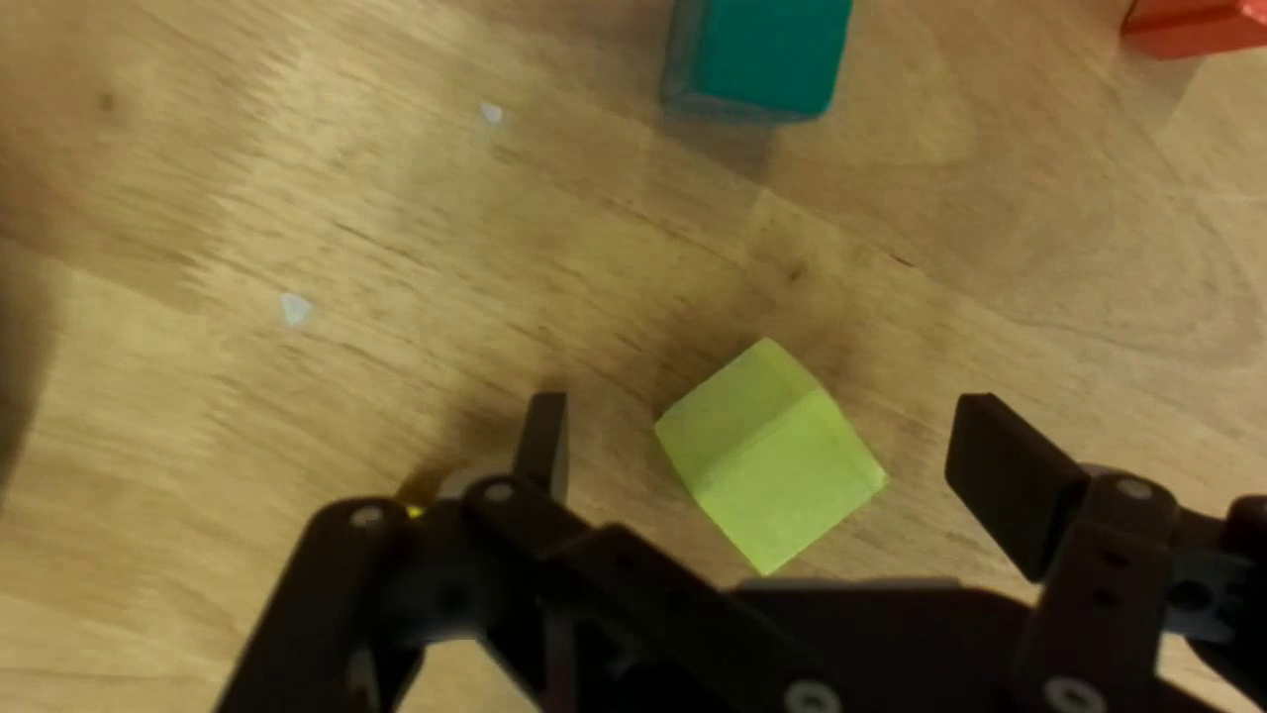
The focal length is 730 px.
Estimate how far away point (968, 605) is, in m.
0.09
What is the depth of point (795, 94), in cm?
12.1
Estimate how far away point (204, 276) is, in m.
0.15
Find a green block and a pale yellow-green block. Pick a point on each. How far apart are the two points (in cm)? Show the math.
Green block: at (772, 53), depth ≈ 11.9 cm
Pale yellow-green block: at (782, 469), depth ≈ 14.3 cm
Difference in the image plane ≈ 7.2 cm
Depth difference = 14.3 − 11.9 = 2.4 cm
Straight-line distance = √(difference in the image plane² + depth difference²) = √(7.2² + 2.4²) = 7.6 cm
